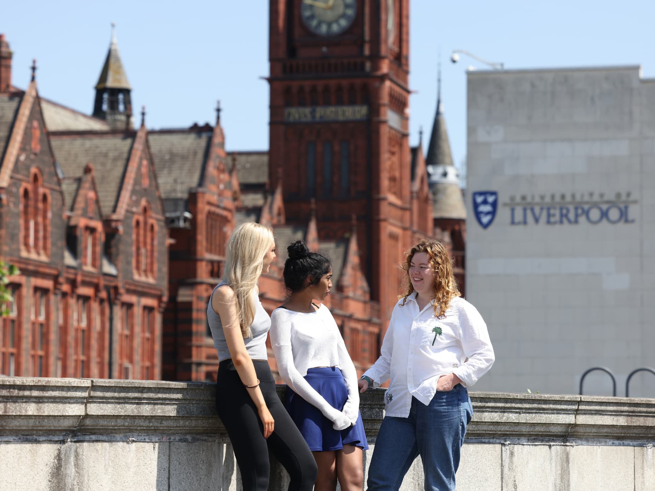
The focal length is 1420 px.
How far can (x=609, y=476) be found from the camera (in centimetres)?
1072

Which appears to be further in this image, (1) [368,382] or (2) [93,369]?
(2) [93,369]

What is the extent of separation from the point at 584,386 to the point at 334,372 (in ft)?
108

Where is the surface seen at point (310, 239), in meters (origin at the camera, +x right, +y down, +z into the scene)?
(-0.96, -0.33, 79.20)

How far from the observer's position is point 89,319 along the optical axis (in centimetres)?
5475

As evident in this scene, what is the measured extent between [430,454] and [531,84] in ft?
116

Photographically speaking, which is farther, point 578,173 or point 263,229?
point 578,173

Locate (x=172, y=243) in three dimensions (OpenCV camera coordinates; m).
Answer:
(-6.96, -0.09, 63.98)

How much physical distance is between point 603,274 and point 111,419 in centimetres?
3568

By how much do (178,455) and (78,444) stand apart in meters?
0.68

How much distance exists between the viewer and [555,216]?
43268mm

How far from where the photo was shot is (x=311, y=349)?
840cm

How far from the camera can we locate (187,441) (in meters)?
8.82

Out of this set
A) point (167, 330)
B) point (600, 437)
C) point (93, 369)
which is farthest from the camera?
point (167, 330)

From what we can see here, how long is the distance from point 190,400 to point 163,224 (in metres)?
52.7

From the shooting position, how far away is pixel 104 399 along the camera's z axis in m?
8.38

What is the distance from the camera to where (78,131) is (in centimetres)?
6088

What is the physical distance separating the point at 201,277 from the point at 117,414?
55.2m

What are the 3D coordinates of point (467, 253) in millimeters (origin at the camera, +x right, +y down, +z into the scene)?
(4277, 253, 43598)

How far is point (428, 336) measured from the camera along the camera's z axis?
8.48 meters

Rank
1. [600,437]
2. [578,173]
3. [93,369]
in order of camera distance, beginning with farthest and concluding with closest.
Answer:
[93,369], [578,173], [600,437]

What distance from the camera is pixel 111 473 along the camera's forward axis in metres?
8.58

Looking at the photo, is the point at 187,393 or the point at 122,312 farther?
the point at 122,312
